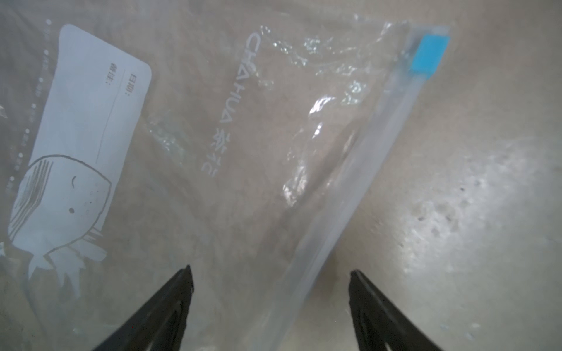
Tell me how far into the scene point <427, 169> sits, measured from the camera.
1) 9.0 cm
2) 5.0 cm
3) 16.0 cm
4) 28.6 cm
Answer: 1
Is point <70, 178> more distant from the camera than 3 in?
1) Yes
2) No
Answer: 1
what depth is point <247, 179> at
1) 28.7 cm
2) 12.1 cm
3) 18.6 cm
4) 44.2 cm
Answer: 2
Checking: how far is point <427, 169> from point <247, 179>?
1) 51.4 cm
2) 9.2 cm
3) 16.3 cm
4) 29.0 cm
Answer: 2
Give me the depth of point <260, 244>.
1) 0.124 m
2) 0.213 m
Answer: 1
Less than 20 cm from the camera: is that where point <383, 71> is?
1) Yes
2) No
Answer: 1
